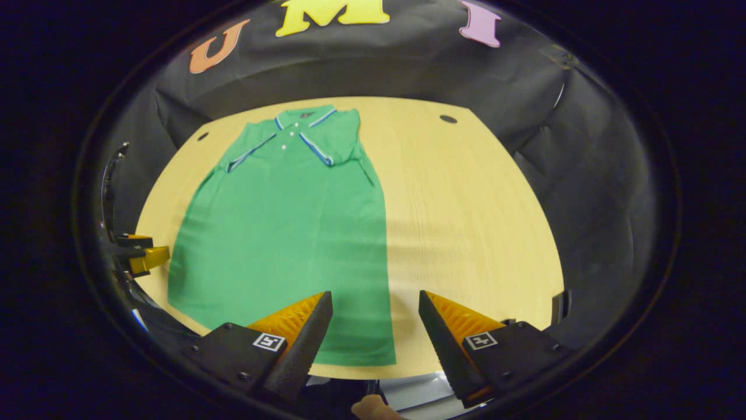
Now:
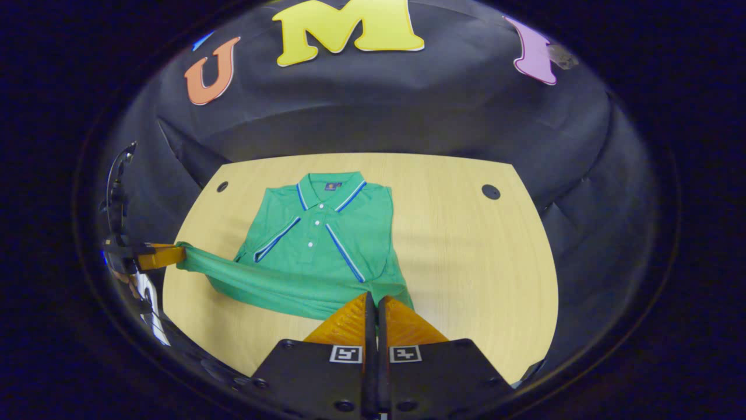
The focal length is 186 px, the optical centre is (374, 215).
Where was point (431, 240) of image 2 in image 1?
[396, 140]
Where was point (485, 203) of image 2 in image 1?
[446, 127]
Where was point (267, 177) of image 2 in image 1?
[247, 120]
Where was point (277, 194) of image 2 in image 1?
[256, 125]
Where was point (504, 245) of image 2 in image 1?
[467, 150]
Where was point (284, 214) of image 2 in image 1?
[261, 135]
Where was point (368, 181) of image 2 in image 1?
[338, 109]
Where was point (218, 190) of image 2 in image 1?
[198, 140]
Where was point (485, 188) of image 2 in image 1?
[443, 117]
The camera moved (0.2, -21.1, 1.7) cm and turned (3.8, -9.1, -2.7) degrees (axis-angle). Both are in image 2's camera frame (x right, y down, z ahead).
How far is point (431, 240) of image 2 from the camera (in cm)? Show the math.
In image 1: (396, 140)
Lens distortion: too large to triangulate
Estimated depth ≈ 35.2 cm
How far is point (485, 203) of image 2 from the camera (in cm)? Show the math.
In image 1: (446, 127)
Lens distortion: too large to triangulate
Estimated depth ≈ 39.9 cm
